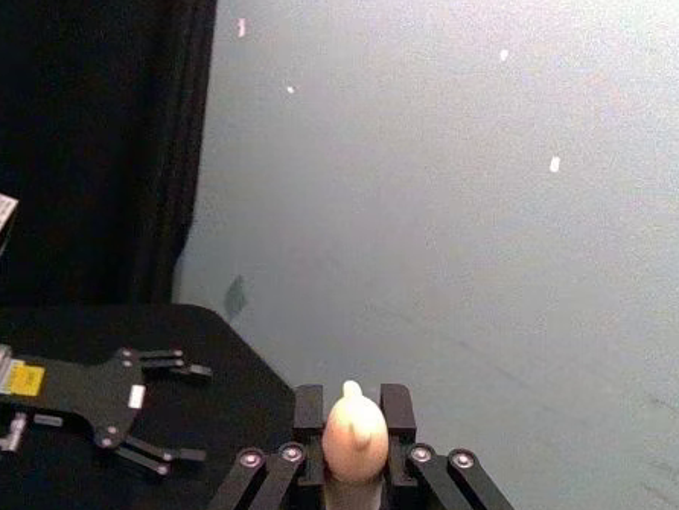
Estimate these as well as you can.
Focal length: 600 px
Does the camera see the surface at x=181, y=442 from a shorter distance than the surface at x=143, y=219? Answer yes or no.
Yes
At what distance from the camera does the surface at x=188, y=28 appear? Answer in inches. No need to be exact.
38
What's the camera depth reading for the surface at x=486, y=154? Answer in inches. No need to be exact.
21
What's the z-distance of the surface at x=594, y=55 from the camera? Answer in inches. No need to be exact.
18
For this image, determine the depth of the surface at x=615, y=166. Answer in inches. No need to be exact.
18
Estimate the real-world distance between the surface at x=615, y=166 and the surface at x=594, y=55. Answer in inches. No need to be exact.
4
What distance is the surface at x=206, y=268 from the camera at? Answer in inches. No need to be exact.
40
